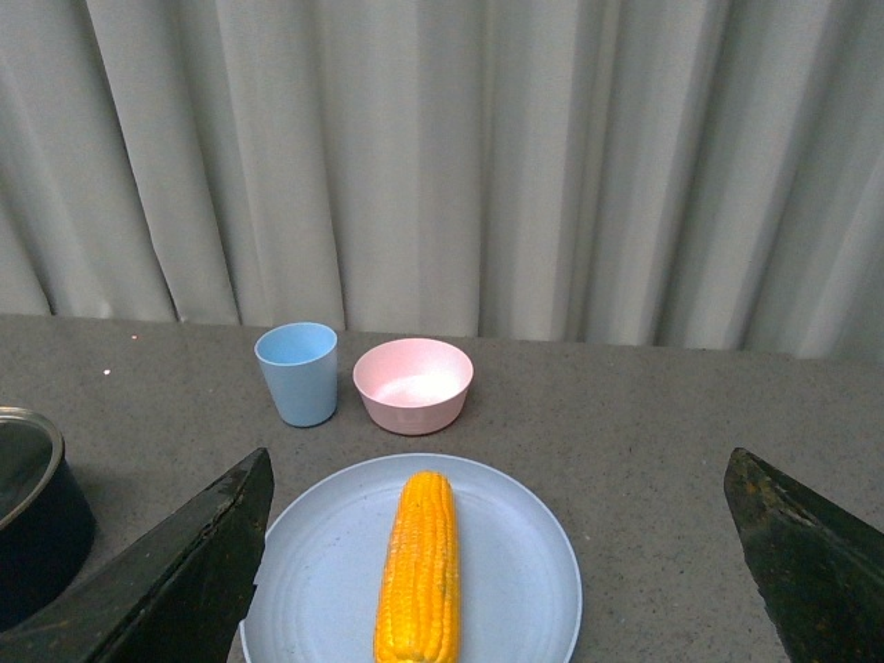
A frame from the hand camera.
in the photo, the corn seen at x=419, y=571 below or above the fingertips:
below
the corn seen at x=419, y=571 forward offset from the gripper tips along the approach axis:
15.1 cm
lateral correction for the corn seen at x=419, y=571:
left
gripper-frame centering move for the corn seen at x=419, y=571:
left by 2.3 cm, down by 23.1 cm
